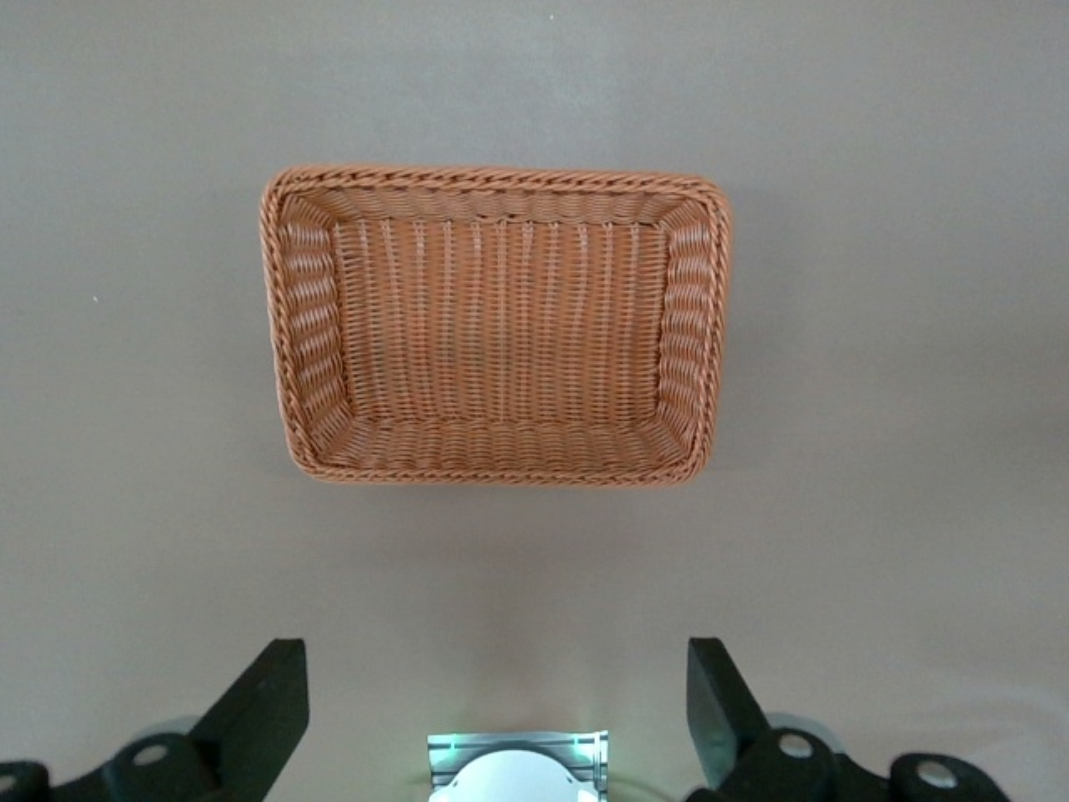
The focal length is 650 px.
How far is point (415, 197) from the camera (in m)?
0.479
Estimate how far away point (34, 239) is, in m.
0.522
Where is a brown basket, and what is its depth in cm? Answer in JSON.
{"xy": [480, 324], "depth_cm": 54.7}
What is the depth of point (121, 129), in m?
0.499
